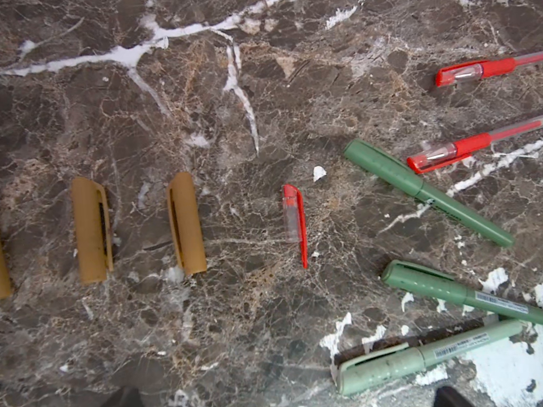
Prompt: Could you estimate how far the point at (288, 161) is from the camera? Roughly is fine. Answer in a sentence.
Response: The camera sees the point at (288, 161) at a depth of 23 cm.

Prompt: The point at (179, 108) is how far from the camera? Roughly is fine. Use a full sentence.
Response: The distance between the camera and the point at (179, 108) comes out to 22 cm.

Prompt: Which has the larger depth value, the point at (324, 100) or the point at (143, 380)? Answer in a sentence.
Response: Of the point at (324, 100) and the point at (143, 380), the one farther from the camera is the point at (324, 100).

